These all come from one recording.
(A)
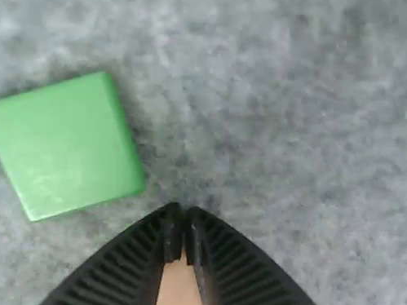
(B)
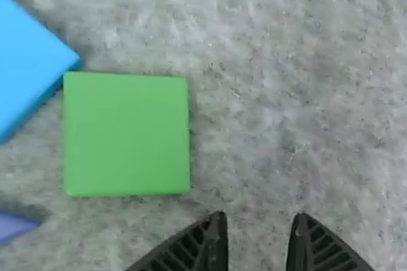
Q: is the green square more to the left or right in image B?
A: Left
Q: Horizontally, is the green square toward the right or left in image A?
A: Left
